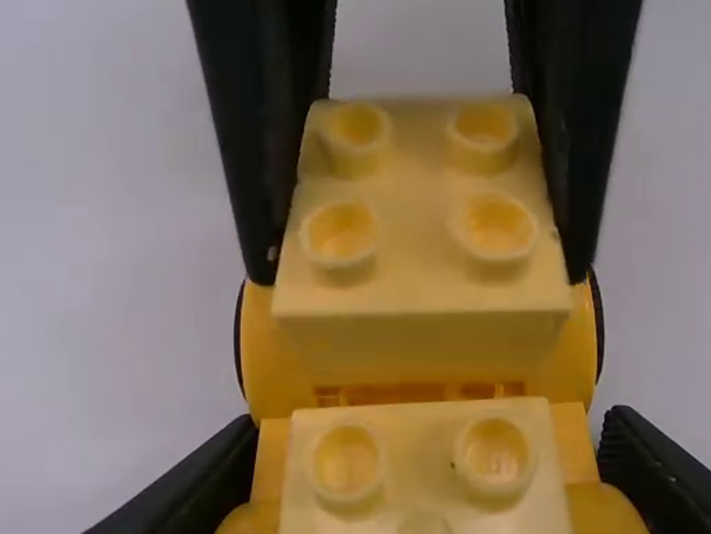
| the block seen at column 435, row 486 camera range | 6.0 centimeters. |
